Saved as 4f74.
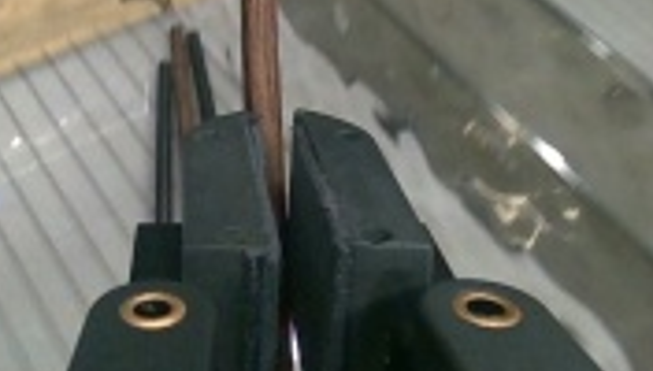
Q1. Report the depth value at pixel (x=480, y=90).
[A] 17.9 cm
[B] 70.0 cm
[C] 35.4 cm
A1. A

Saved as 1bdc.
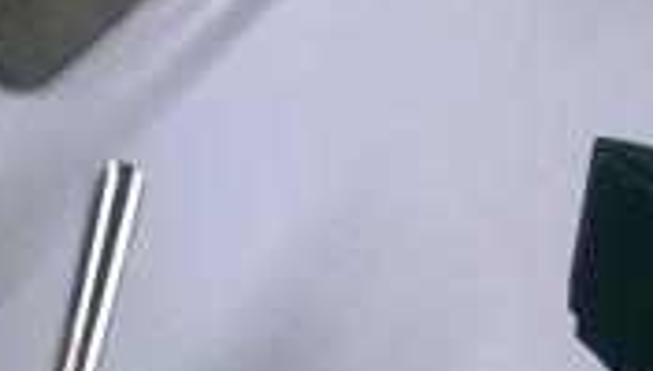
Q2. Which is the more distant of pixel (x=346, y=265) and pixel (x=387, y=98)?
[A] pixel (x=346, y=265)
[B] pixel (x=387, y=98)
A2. B

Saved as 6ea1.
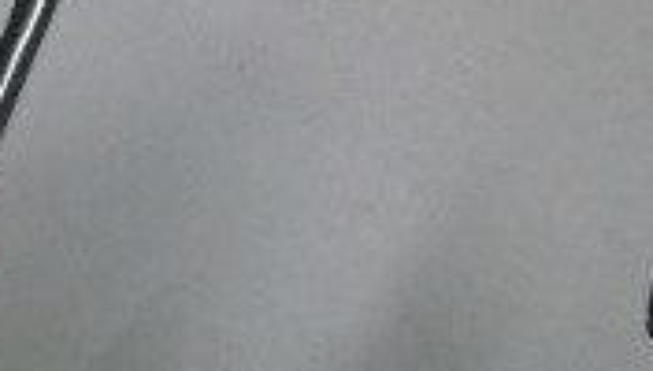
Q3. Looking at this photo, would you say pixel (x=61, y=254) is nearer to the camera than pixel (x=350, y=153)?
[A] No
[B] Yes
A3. B

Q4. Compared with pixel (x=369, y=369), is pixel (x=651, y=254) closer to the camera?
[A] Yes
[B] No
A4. B

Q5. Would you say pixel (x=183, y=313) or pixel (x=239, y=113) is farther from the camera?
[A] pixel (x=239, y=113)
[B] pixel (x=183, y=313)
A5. A

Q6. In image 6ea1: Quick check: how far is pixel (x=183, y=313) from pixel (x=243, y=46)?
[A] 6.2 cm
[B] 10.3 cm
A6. A

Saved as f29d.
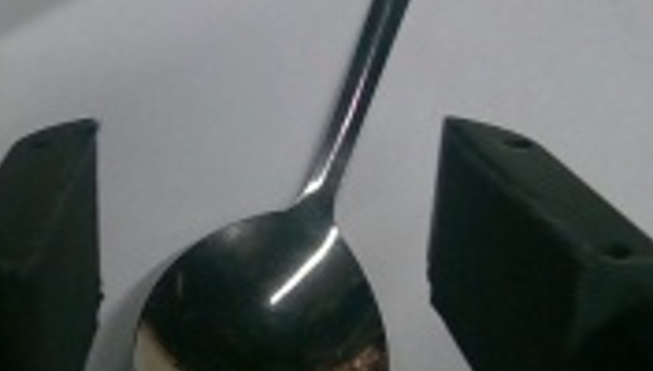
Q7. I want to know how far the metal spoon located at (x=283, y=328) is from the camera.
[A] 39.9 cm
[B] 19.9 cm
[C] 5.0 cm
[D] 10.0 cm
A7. D

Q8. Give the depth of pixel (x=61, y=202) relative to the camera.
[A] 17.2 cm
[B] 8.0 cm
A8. B

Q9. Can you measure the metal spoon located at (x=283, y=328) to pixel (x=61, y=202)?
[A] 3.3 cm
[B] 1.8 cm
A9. A

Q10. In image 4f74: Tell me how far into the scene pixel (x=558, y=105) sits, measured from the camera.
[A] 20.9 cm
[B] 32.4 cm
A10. A

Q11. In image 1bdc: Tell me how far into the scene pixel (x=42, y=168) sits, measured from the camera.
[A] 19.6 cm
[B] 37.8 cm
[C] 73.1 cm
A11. A

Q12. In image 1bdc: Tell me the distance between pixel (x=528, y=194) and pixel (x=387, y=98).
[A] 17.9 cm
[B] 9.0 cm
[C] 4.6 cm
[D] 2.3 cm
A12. C

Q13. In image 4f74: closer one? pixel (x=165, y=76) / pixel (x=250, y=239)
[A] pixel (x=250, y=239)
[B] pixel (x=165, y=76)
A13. A

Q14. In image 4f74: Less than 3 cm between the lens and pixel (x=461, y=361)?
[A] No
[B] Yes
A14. A

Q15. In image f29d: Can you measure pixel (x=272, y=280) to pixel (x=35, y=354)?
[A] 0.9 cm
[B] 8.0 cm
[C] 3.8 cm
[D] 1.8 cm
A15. C

